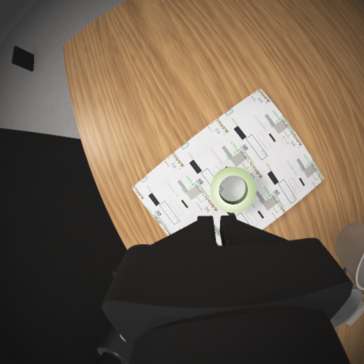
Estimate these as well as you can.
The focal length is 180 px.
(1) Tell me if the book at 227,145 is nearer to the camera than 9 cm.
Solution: No
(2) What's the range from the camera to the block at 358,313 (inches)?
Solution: Approx. 6.7 in
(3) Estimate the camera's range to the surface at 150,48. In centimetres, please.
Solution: Approx. 22.6 cm
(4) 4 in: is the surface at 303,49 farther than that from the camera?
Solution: Yes
